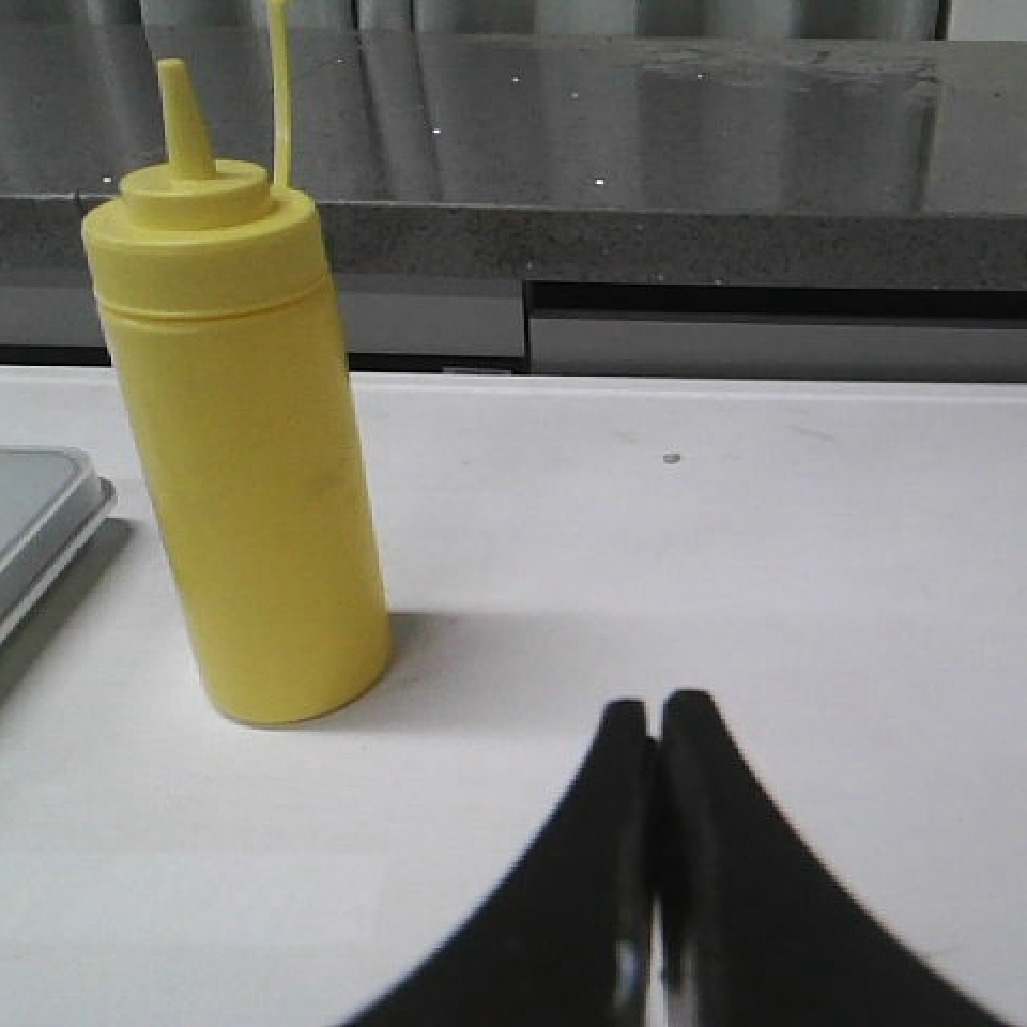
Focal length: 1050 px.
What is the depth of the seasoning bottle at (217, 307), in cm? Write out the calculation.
Physical size ≈ 20.0 cm
Endpoints: (173, 59), (291, 724)
Apparent size = sqrt((291 - 173)^2 + (724 - 59)^2) = 675 px
Depth = focal length * physical size / apparent size = 1050 * 20.0 / 675 = 31.1 cm
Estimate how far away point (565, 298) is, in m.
0.578
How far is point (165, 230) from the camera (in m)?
0.274
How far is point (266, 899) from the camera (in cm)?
28.9
